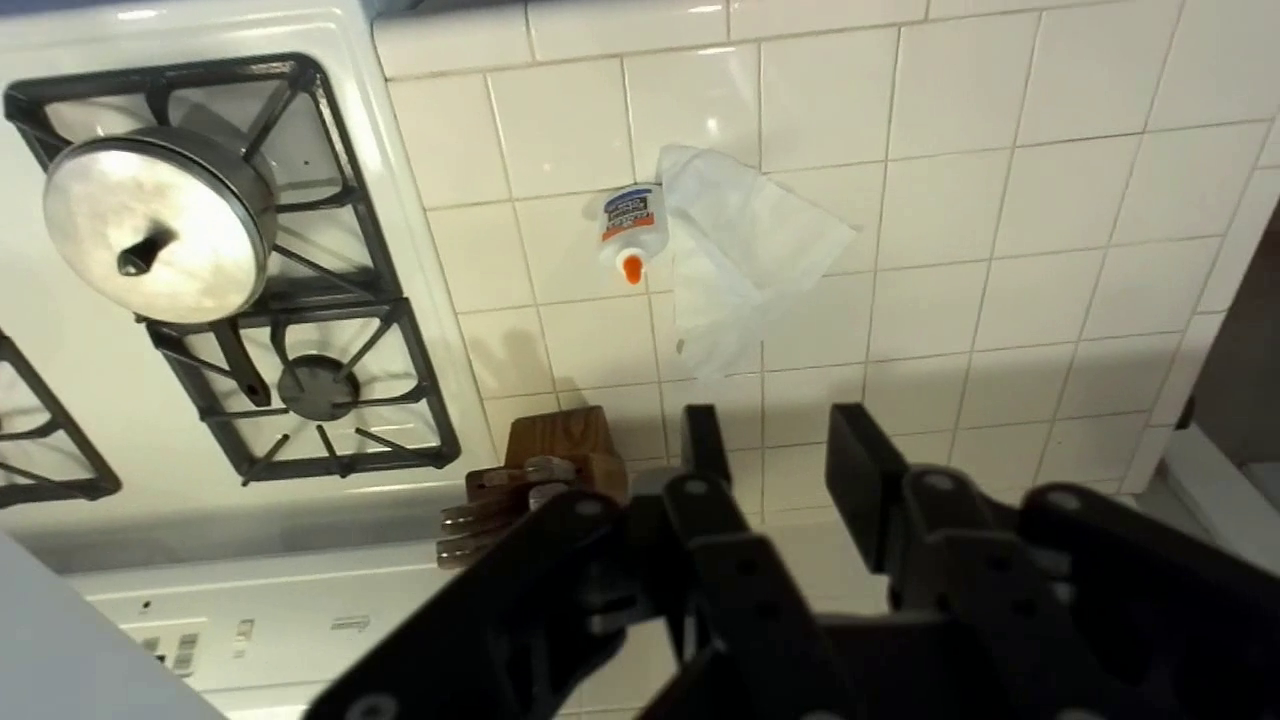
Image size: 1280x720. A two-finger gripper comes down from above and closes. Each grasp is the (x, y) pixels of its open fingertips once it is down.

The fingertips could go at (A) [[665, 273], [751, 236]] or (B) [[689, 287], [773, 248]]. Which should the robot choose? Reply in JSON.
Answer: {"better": "A", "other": "off_balance"}

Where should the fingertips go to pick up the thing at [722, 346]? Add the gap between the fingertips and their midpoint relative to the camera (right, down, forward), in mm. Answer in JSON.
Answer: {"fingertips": [[667, 259], [743, 225]], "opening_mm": 78, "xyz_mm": [56, -116, 692]}

